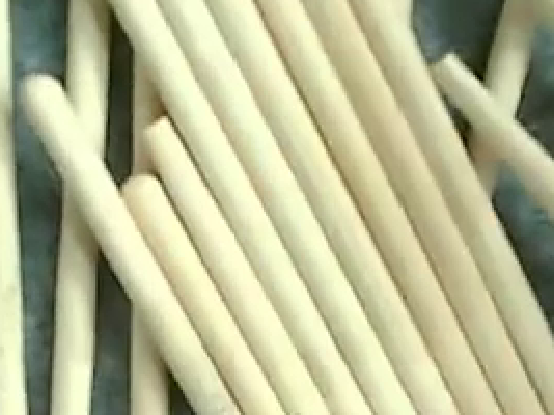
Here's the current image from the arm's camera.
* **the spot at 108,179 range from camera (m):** 0.134
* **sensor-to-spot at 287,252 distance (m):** 0.139
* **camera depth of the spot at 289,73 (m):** 0.137
